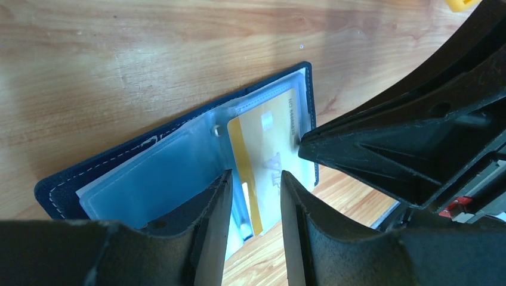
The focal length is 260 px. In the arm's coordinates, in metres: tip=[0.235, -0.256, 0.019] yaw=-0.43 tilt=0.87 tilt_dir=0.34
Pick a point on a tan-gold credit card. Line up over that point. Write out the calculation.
Tan-gold credit card: at (268, 143)
Going straight down, the gripper lands at: (251, 173)
Offset right in the picture ≈ 0.014 m
Offset up in the picture ≈ 0.015 m
Picture right, in the arm's axes = (cos(yaw), sin(yaw)) = (cos(-0.43), sin(-0.43)) = (0.909, -0.417)
Picture up, in the arm's axes = (-sin(yaw), cos(yaw)) = (0.417, 0.909)
Move = offset right × picture right + offset up × picture up = 0.014 × (0.909, -0.417) + 0.015 × (0.417, 0.909) = (0.019, 0.008) m
Goal = tip + move = (0.235, -0.256) + (0.019, 0.008) = (0.254, -0.248) m
Length of the move = √(0.019² + 0.008²) = 0.021 m
Lined up before the move (within 0.02 m)? 0.021 ≥ 0.02, so no
